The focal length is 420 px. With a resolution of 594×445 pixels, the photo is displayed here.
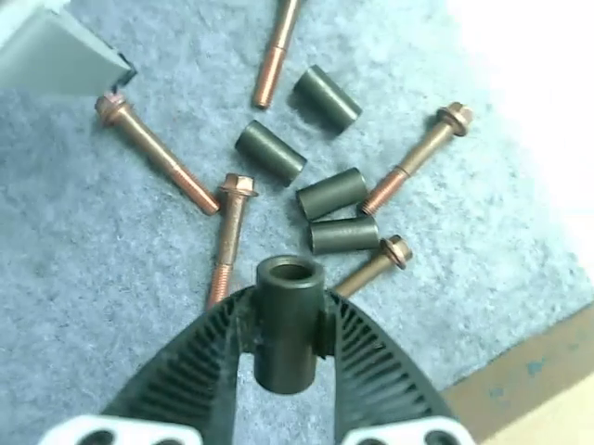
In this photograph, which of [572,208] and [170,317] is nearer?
[170,317]

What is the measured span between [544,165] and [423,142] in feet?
0.255

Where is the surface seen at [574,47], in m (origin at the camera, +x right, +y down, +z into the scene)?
(0.154, -0.102, 0.242)

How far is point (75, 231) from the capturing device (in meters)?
0.210

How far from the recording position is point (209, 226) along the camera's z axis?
0.218m

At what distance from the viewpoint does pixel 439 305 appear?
0.236 m

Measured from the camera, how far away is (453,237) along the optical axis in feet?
0.775

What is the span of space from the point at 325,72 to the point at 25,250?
0.577ft

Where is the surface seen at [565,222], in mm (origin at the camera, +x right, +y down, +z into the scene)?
(150, -1, 245)

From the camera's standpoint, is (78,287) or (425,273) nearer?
(78,287)

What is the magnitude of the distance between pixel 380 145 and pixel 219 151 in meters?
0.086

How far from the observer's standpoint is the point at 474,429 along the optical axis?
0.196 meters

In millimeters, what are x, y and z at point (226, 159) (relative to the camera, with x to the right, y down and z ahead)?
(-42, -33, 218)

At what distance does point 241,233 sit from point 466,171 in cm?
12.9

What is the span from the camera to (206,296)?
0.720ft

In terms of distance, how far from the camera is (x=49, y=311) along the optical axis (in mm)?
209

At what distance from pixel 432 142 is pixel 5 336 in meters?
0.238

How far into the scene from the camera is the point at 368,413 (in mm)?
81

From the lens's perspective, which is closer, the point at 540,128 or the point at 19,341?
the point at 19,341

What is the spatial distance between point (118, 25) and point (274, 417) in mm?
217

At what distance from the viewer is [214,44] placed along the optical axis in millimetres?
214
